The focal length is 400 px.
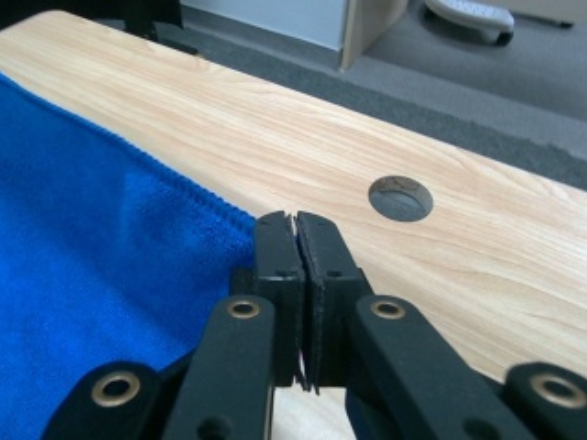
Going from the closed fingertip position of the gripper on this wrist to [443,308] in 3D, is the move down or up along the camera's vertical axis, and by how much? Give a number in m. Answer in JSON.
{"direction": "down", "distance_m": 0.050}

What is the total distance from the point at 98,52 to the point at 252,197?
0.306 m

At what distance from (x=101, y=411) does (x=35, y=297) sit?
233 mm

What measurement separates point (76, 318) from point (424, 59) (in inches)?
64.84

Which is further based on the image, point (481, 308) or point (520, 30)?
point (520, 30)

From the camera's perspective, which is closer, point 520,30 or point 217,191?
point 217,191

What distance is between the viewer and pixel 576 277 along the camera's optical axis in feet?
0.931

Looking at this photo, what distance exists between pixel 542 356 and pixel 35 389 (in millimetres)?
290

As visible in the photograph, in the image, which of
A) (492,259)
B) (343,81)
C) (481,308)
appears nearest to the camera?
(481,308)

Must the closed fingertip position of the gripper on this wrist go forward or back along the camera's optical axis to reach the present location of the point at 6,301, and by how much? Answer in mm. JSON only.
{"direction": "forward", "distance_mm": 121}

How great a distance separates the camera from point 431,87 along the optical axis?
1.468 metres

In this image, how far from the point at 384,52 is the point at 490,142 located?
1.962 feet

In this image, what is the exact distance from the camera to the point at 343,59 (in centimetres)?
149.8

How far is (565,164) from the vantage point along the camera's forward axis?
4.060 feet

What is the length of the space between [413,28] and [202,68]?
5.177 ft

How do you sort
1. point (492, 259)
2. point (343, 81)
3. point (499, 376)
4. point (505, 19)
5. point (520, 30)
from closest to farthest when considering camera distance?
point (499, 376) → point (492, 259) → point (343, 81) → point (505, 19) → point (520, 30)

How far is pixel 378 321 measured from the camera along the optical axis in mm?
68

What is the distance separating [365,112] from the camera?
136.2cm

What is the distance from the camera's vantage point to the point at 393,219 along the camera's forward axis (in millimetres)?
311

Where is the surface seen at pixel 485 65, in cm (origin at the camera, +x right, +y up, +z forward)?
(71.6, 58.4, 156.6)

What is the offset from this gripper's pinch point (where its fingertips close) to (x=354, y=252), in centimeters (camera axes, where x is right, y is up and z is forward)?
(4.5, -1.6, 17.6)

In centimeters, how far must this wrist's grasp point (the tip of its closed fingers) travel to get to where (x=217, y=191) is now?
21.9

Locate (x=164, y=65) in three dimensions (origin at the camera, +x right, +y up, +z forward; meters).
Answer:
(-0.148, 0.178, 0.443)

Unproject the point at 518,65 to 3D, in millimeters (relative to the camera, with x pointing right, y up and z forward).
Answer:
(836, 581, 1569)

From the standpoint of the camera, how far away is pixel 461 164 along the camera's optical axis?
0.352 meters

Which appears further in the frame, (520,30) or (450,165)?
(520,30)

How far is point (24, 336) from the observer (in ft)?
0.731
